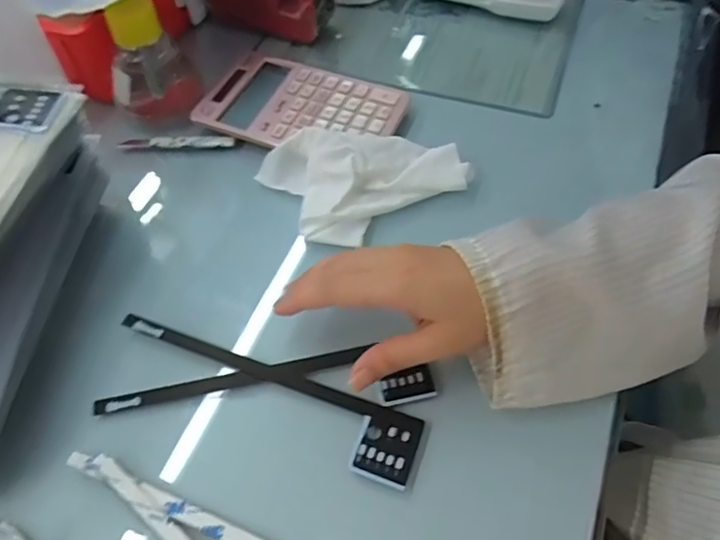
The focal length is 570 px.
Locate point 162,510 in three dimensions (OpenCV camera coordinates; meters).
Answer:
(-0.116, 0.142, 0.330)

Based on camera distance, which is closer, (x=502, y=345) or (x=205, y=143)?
(x=502, y=345)

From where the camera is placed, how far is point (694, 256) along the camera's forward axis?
0.334m

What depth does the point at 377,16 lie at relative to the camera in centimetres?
61.2

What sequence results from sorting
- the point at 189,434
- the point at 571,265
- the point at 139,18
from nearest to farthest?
1. the point at 571,265
2. the point at 189,434
3. the point at 139,18

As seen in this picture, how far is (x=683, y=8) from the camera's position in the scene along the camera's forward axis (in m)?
0.595

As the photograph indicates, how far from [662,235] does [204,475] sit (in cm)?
31.1

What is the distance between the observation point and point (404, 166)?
46.3 centimetres

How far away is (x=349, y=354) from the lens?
1.254ft

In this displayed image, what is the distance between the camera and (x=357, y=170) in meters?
0.449

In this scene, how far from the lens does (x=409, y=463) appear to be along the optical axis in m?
0.346

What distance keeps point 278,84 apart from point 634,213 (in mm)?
341

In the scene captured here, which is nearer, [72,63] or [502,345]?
[502,345]

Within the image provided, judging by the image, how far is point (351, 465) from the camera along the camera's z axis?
345 mm

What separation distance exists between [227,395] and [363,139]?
234 millimetres

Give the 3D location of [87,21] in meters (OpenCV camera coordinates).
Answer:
(-0.231, -0.211, 0.473)

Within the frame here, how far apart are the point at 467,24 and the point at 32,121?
1.427 ft

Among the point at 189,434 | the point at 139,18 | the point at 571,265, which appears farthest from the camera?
the point at 139,18

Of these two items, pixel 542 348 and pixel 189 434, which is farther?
pixel 189 434

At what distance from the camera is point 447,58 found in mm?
590

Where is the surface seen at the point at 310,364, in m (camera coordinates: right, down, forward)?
(-0.034, 0.064, 0.383)

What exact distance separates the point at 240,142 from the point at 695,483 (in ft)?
1.360

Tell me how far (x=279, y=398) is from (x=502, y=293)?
0.522ft
